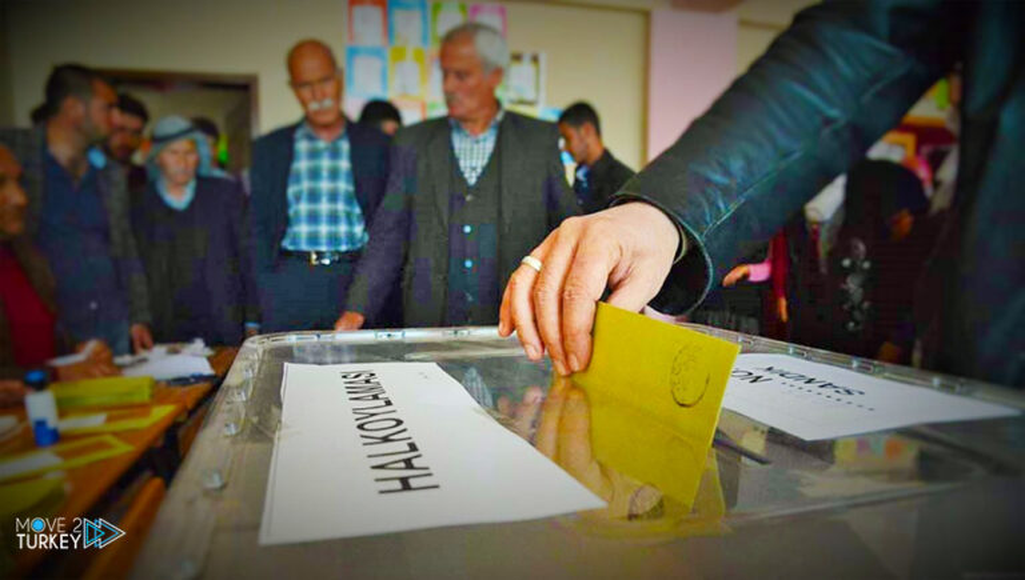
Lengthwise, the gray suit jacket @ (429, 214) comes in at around 2 ft.
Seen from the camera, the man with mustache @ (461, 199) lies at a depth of 6 ft.
